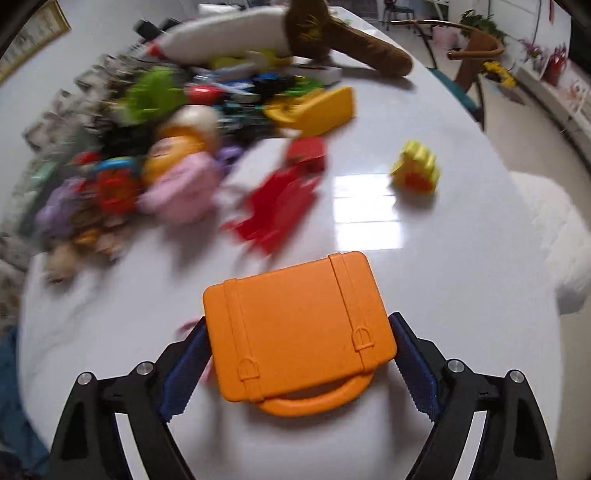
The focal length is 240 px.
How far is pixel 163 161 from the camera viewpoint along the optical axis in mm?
149

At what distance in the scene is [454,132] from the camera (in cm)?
17.9

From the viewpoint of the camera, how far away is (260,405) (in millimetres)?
83

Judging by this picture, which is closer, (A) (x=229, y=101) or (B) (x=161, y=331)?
(B) (x=161, y=331)

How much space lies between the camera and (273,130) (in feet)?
0.622

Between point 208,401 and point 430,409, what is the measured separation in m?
0.126

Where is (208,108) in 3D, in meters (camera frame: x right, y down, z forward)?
(-0.076, -0.115, 0.176)

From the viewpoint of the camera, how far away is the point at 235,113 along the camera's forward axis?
190 millimetres

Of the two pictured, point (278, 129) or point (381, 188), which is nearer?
point (381, 188)

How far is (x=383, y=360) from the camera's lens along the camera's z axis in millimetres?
85

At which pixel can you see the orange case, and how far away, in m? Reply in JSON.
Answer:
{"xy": [299, 329], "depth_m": 0.093}

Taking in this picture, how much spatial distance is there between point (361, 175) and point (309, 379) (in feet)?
0.472

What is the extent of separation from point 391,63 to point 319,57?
0.376ft

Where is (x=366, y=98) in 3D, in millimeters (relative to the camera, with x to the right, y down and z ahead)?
(76, -156, 223)

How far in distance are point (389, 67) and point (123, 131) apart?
11.80 inches

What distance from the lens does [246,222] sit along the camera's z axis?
0.146 meters

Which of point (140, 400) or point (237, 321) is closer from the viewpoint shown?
point (140, 400)

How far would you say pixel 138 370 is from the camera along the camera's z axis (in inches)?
2.57
